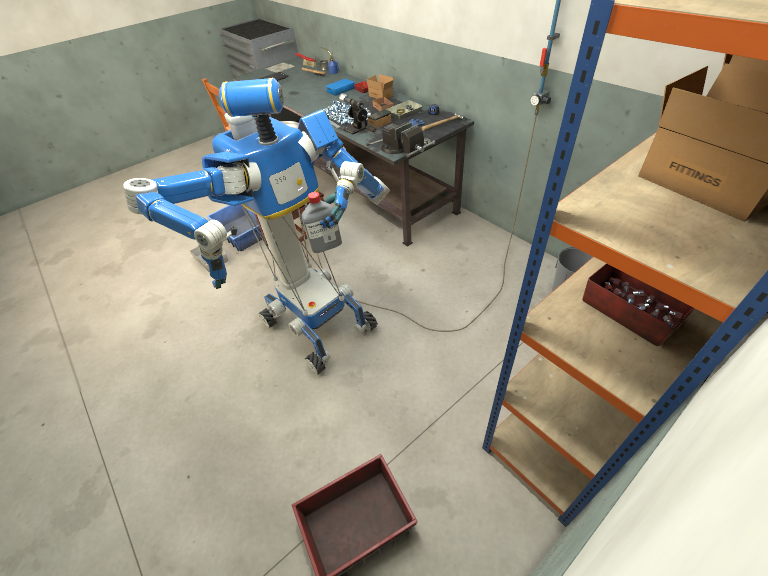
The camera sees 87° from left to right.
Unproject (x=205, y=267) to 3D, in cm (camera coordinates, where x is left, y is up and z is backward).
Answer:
(130.7, 15.0, -296.9)

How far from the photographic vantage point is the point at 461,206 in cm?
330.7

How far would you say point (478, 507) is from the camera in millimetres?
1776

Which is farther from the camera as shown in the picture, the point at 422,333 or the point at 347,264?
the point at 347,264

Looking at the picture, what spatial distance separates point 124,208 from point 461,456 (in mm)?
3575

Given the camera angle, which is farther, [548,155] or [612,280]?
[548,155]

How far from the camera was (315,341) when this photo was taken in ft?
7.172

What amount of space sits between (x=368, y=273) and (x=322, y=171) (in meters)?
1.510

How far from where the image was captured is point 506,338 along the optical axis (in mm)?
2381

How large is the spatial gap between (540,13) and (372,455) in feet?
7.805

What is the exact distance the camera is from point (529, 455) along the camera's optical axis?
181.5cm

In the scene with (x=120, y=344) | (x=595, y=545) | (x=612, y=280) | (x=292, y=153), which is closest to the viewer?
(x=595, y=545)

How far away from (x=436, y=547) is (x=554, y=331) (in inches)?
42.80

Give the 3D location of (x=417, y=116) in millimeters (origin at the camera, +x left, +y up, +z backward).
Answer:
(-233, 1191, -2815)

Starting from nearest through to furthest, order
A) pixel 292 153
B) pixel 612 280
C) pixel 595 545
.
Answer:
pixel 595 545 < pixel 612 280 < pixel 292 153

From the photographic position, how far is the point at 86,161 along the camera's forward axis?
395.8cm

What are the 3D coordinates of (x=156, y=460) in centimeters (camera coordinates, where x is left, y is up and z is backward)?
(114.0, -86.4, -203.1)

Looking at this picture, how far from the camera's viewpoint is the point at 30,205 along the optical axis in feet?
12.590

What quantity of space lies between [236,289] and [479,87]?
2102mm

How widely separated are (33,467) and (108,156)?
3.148 meters

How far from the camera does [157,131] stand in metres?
4.221

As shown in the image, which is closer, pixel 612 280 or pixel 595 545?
pixel 595 545

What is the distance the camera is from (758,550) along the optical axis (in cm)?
16.0
